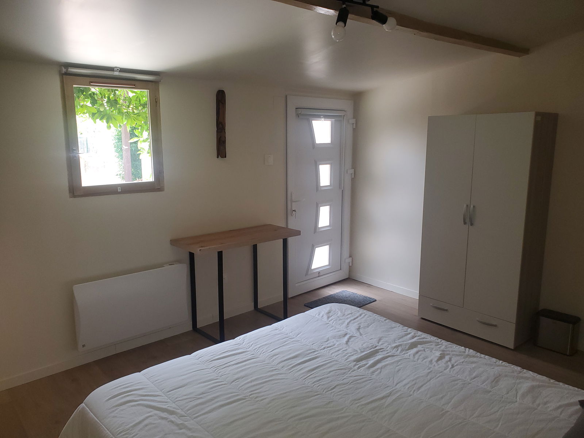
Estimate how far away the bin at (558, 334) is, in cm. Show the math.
Opposite edges: (558, 311), (558, 352)
Actual size ~ 30.9 cm
Size in the image = 352 - 311 = 41 px
Focal length ~ 440 px
Depth = focal length * actual size / size in the image = 440 * 30.9 / 41 = 331.6 cm
